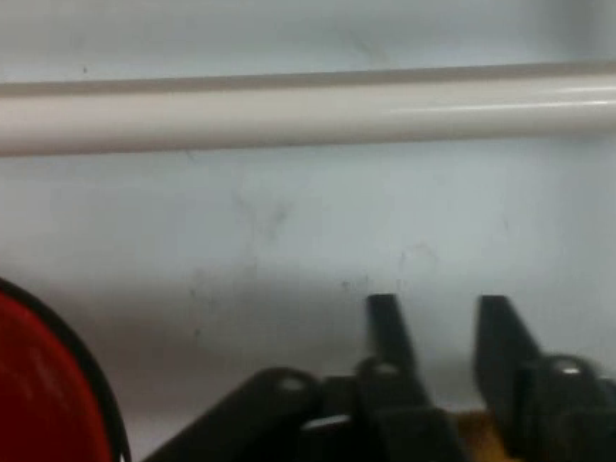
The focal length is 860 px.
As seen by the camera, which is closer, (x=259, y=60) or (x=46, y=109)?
(x=46, y=109)

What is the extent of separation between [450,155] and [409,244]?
0.123 ft

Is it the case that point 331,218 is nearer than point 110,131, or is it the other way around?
point 110,131

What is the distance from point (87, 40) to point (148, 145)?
14.7cm

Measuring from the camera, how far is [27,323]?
245 mm

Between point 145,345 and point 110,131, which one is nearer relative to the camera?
point 110,131

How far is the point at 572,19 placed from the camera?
0.332 metres

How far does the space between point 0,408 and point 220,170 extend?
0.110 metres

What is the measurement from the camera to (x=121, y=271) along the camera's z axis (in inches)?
12.21

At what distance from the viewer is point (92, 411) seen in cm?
23.0

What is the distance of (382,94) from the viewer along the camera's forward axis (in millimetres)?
209

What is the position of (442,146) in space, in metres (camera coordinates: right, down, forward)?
(0.049, -0.031, 0.315)

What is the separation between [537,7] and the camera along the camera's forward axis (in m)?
0.334

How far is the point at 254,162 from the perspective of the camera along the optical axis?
31.7 cm

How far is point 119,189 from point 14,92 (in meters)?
0.103

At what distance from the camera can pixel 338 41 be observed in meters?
0.337

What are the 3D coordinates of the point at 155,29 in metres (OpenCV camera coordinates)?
(-0.062, -0.082, 0.344)

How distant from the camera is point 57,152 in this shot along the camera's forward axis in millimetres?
219

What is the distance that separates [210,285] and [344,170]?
0.210 ft

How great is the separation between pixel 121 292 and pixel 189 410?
4.9 cm

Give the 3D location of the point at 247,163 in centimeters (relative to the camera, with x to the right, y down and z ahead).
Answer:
(-2.2, -2.5, 31.7)
